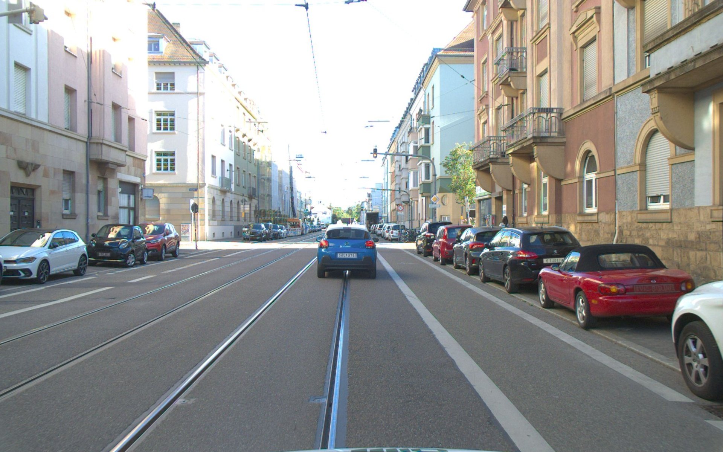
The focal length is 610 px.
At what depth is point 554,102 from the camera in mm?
22013

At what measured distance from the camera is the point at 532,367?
6.77 metres

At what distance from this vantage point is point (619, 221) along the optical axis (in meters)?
17.3

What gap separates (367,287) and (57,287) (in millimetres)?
8161

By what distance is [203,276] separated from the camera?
58.4 feet

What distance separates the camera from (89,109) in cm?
2855

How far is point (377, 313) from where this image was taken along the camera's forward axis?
34.2 ft

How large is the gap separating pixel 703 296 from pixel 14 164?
23238mm

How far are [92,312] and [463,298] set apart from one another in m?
7.24

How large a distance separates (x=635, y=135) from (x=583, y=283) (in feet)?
26.9

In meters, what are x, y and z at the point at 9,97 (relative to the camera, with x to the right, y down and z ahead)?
(-13.03, -4.33, 22.15)

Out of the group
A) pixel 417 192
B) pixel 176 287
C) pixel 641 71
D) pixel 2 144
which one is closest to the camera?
pixel 176 287

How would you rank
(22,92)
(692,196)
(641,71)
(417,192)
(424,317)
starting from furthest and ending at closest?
(417,192)
(22,92)
(641,71)
(692,196)
(424,317)

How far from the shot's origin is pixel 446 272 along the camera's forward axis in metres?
20.0

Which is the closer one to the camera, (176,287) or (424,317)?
(424,317)

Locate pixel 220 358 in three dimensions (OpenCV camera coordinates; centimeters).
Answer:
(-172, 151, 708)

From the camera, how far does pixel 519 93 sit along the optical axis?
1083 inches

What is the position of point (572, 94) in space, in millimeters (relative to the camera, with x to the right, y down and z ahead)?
(7039, -4180, 20875)

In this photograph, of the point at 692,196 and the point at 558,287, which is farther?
the point at 692,196

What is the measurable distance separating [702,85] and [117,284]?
1457 cm

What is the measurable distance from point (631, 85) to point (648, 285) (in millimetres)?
9187

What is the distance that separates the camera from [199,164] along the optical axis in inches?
2034
